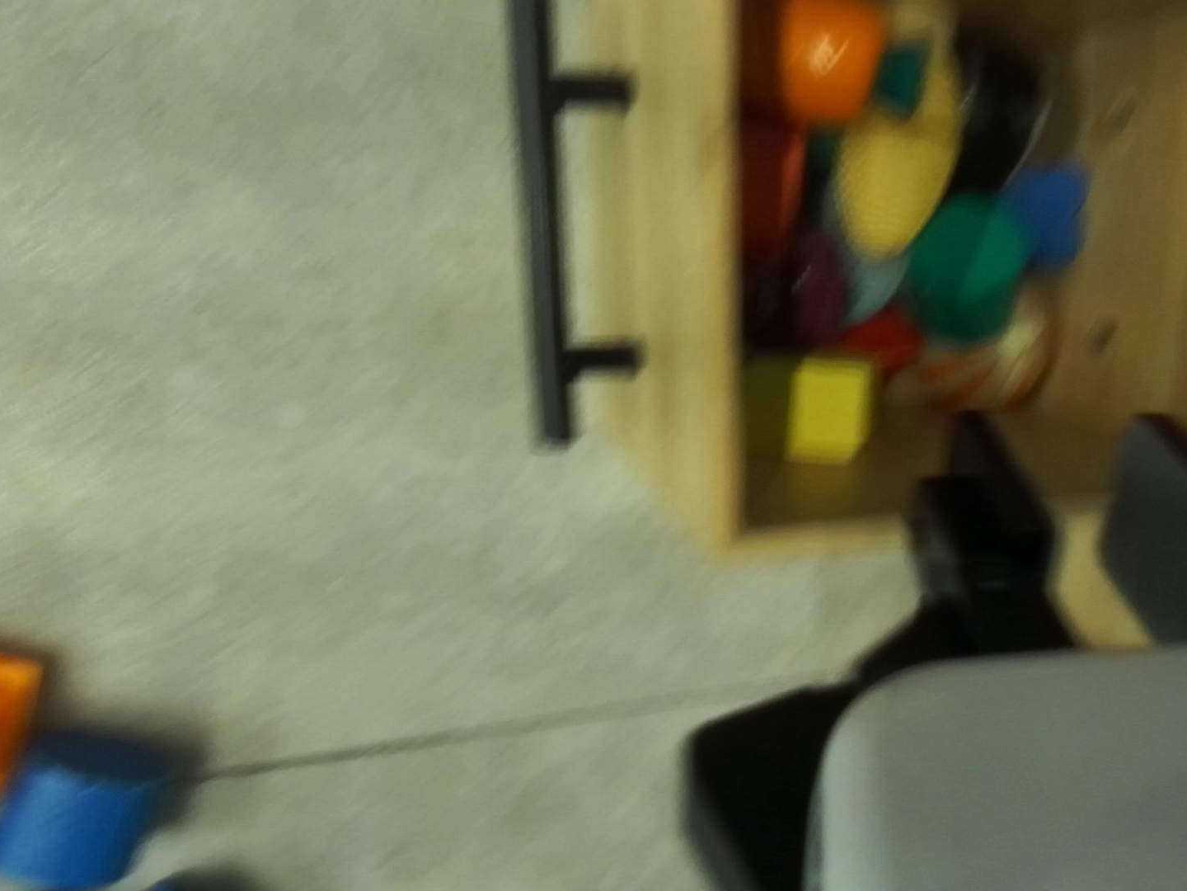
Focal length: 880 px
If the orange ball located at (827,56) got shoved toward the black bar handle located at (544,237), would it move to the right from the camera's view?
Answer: no
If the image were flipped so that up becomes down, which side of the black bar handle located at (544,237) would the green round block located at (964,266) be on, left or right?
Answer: right
